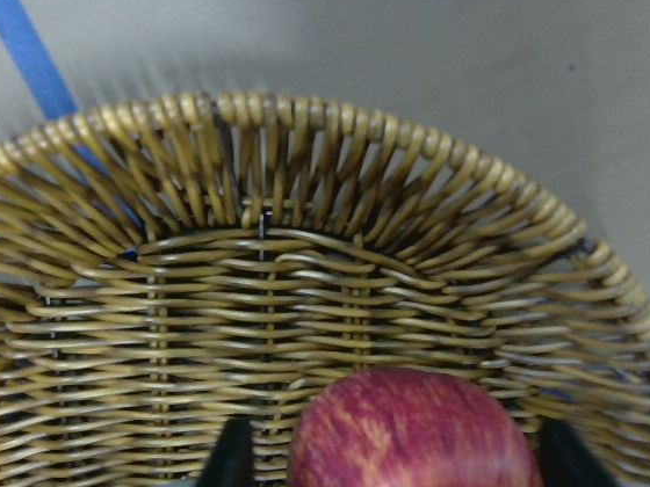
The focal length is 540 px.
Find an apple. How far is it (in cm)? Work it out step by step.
Position in the image: (405, 455)
Endpoints: (289, 455), (533, 455)
Span in the image = 533 − 289 = 244 px
Actual span ≈ 5.9 cm
Depth = focal length × actual span / span in the image = 540 × 5.9 / 244 = 13.1 cm
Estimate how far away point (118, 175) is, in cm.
13.4
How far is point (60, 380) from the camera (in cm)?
17.0
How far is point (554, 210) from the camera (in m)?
0.128
